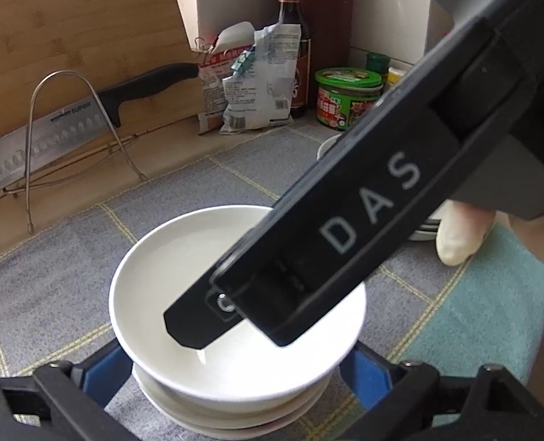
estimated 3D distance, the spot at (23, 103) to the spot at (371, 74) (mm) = 483
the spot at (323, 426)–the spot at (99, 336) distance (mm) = 168
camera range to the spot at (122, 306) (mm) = 142
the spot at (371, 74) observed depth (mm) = 542
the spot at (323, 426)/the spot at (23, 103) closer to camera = spot at (323, 426)
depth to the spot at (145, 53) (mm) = 392
